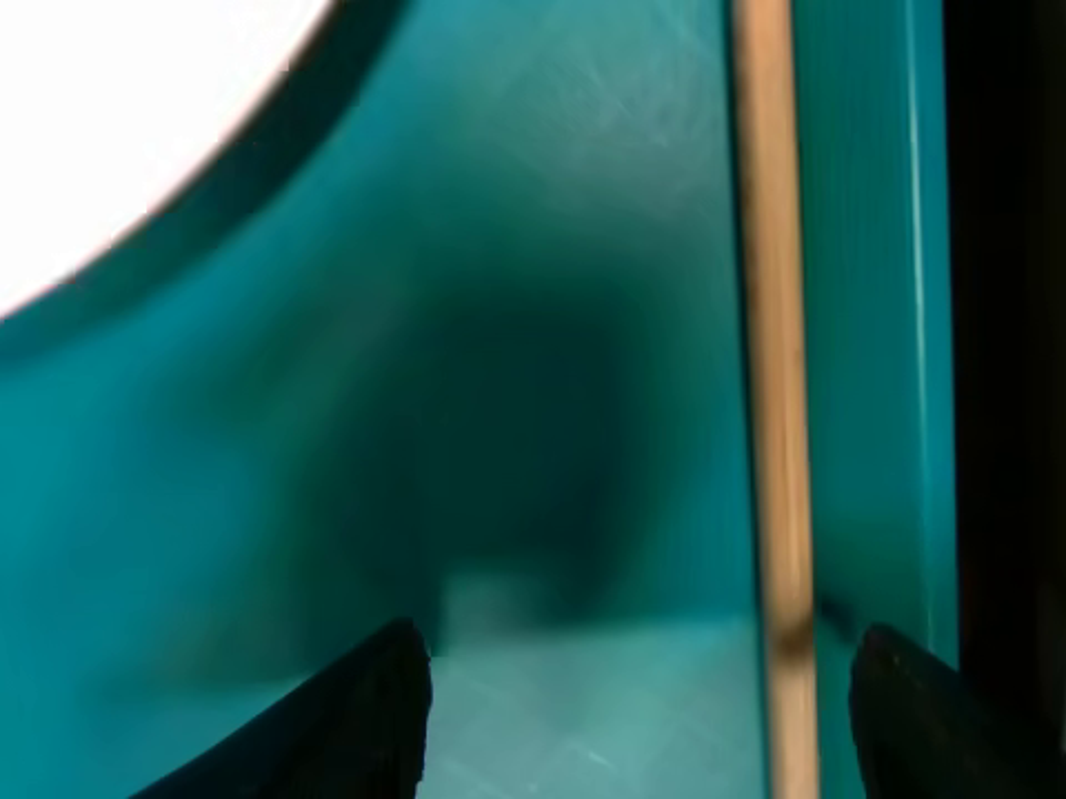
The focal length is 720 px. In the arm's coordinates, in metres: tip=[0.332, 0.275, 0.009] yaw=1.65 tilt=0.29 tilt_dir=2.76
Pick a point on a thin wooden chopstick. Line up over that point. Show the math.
Thin wooden chopstick: pixel (767, 334)
Going straight down, the gripper lands at: (626, 616)
Error right in the image ≈ 0.019 m
Error up in the image ≈ 0.043 m
Image right, in the arm's axes = (cos(yaw), sin(yaw)) = (cos(1.65), sin(1.65)) = (-0.079, 0.997)
Image up, in the arm's axes = (-sin(yaw), cos(yaw)) = (-0.997, -0.079)
Move = error right × image right + error up × image up = 0.019 × (-0.079, 0.997) + 0.043 × (-0.997, -0.079) = (-0.044, 0.016) m
Goal = tip + move = (0.332, 0.275) + (-0.044, 0.016) = (0.288, 0.291) m
Length of the move = √((-0.044)² + 0.016²) = 0.047 m
Lined up to begin with (within 0.02 m)? 0.047 ≥ 0.02, so no
